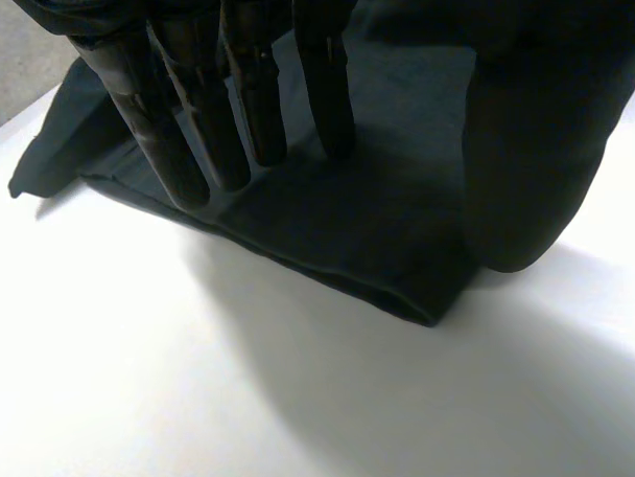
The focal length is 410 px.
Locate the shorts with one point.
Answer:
[342,219]

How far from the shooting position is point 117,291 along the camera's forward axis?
189mm

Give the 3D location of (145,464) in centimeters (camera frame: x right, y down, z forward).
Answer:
(-5.5, 7.2, 12.9)

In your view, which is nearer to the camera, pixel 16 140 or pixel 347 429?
pixel 347 429

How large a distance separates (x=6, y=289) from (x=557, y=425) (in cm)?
27.0

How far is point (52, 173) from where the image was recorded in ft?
0.910

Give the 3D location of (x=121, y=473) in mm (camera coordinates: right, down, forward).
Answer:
(-63, 76, 131)

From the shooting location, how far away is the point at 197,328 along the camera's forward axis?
15.7 centimetres

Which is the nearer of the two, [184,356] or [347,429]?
[347,429]

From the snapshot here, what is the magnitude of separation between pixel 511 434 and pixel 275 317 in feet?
0.268

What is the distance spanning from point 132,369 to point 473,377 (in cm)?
12.3

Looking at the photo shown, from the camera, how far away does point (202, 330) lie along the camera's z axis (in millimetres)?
156

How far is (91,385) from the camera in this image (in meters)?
0.158

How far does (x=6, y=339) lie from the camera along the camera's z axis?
0.653 feet

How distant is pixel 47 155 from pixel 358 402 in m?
0.265

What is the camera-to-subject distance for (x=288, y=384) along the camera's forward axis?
5.08 inches

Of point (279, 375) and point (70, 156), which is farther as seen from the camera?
point (70, 156)

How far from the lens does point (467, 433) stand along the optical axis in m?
0.103
